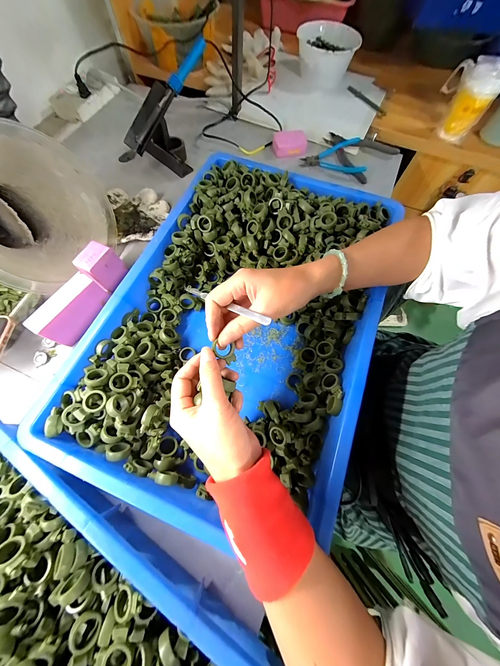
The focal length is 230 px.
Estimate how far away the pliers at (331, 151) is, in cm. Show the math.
Edges: (301, 159), (366, 167)
True size parallel to the image plane ≈ 15.7 cm
Apparent size = √((366 − 301)² + (167 − 159)²) = 65 px
Distance from the camera = focal length × true size / apparent size = 230 × 15.7 / 65 = 55.6 cm
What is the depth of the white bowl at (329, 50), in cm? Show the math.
Edges: (328, 20), (328, 89)
True size parallel to the image plane ≈ 19.6 cm
Apparent size = 89 − 20 = 69 px
Distance from the camera = focal length × true size / apparent size = 230 × 19.6 / 69 = 65.3 cm
